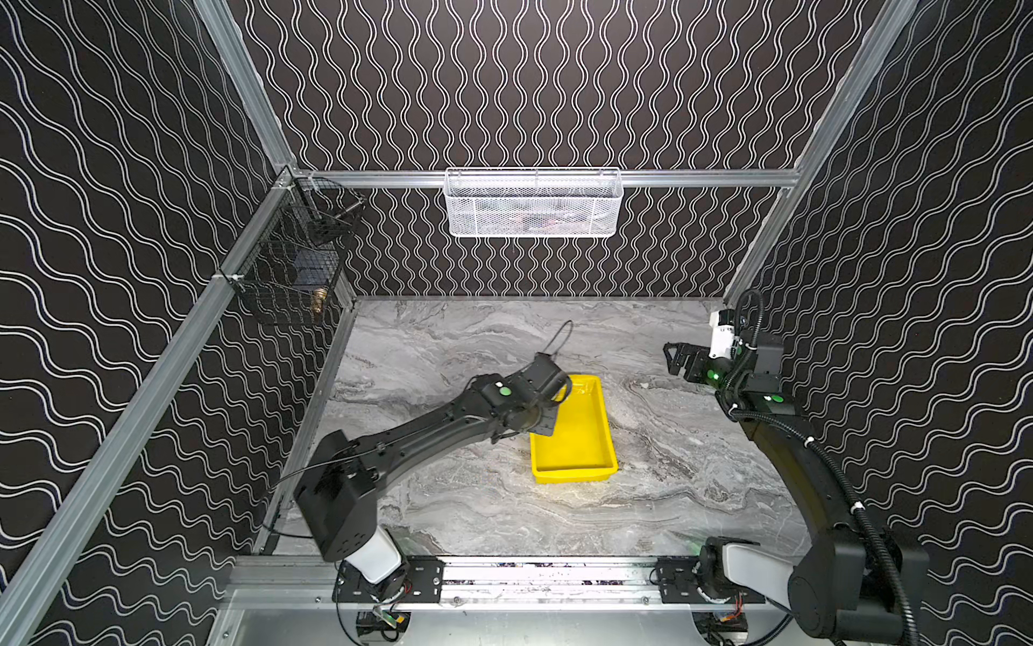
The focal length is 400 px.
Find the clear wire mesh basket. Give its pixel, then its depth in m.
(505, 198), 0.609 m
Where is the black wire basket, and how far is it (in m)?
(291, 273), 0.940 m
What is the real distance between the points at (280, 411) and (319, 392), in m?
0.16
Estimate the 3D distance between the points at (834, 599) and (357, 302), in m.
1.23
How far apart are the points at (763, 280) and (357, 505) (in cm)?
116.1
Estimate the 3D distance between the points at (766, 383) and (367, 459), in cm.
58.8
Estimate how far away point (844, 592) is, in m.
0.41
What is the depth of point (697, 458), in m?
0.92
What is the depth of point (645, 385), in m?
1.04
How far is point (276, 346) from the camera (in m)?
0.91
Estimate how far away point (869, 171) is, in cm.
76.9
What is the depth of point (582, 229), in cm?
92.3
